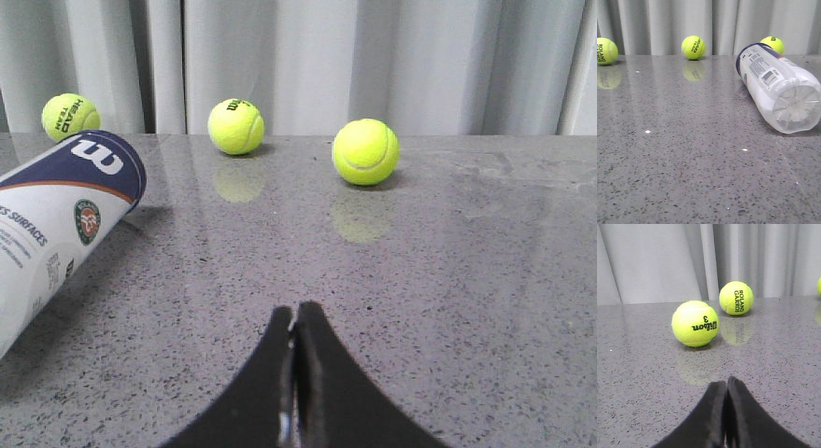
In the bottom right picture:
Question: For the Wilson ball at column 694, row 323, is its width over 10 cm? (yes/no)
Answer: no

Question: what depth is the Wilson ball at column 694, row 323 at
(in cm) Tell me briefly.
Answer: Depth: 34.6 cm.

